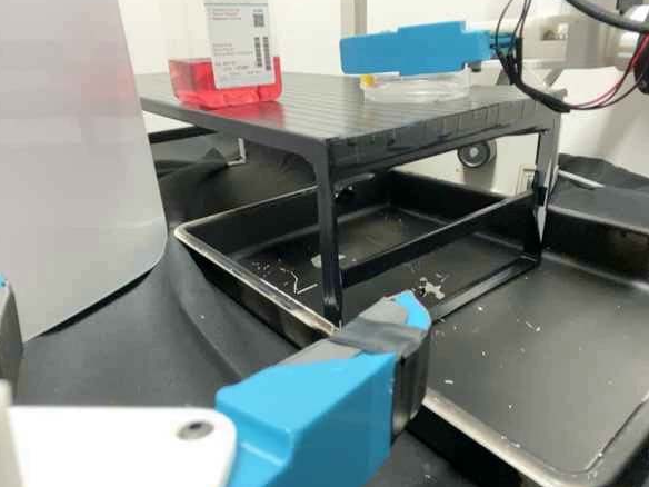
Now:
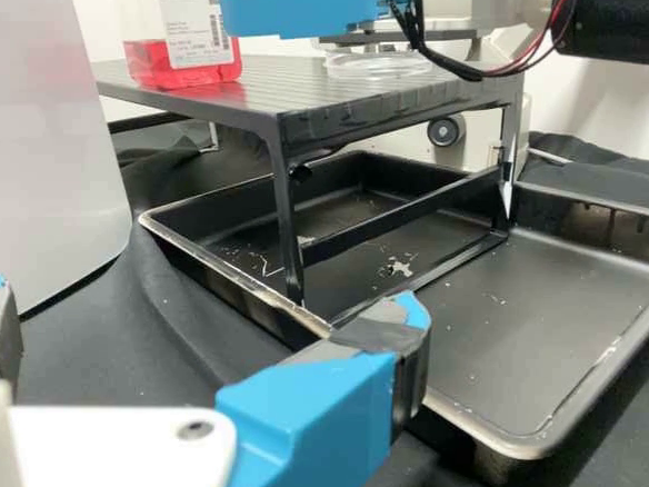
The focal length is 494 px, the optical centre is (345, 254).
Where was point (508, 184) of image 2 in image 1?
[542, 208]
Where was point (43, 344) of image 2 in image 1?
[81, 354]
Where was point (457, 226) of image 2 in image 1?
[489, 249]
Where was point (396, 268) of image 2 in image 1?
[427, 290]
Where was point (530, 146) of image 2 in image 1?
[559, 168]
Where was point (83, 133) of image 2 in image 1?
[126, 148]
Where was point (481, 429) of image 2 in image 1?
[528, 464]
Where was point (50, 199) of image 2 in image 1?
[92, 212]
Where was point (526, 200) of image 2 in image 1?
[558, 225]
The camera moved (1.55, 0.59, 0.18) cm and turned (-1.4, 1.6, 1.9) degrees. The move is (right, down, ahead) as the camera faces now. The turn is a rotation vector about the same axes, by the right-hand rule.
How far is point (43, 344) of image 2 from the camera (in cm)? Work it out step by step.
In image 1: (81, 354)
Lens distortion: too large to triangulate
Depth ~ 35.1 cm
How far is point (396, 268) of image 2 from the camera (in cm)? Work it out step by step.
In image 1: (427, 290)
Lens distortion: small
With the camera's turn undone = (427, 290) rotated by (1.4, -1.6, -1.9) degrees = (414, 275)
Parallax in x = 414 - 396 = 18 px
Pixels from centre = 414 - 345 = 69 px
Depth = (focal length * move right - pixels from centre * move ahead) / parallax = (494 * 1.55 - 69 * 0.18) / 18 = (765.7 - 12.42) / 18 = 753.28 / 18 = 41.8 cm
